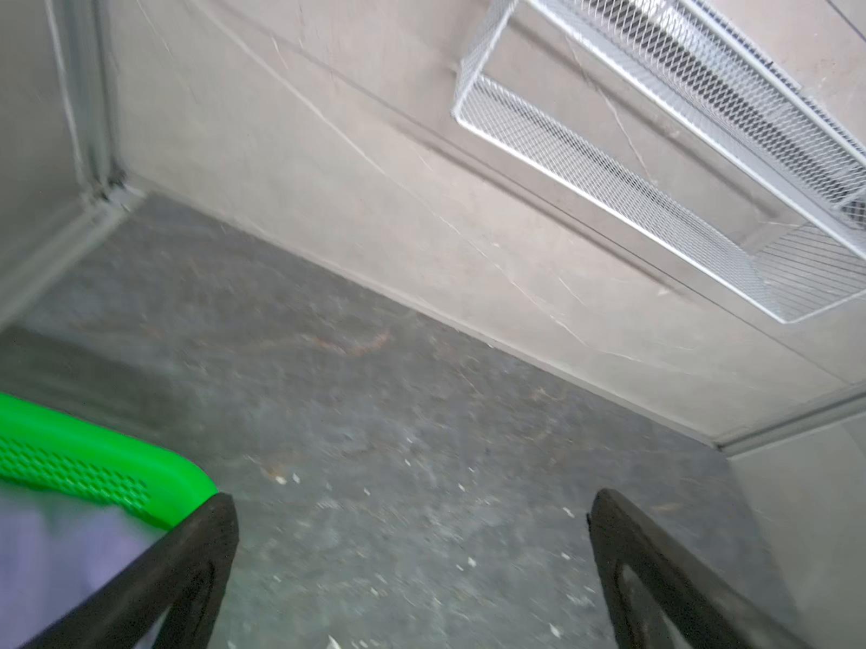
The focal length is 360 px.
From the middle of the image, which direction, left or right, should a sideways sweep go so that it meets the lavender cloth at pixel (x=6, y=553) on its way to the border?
left

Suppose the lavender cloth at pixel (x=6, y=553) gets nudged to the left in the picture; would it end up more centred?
no

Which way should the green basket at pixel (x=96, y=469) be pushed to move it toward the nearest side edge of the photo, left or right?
left

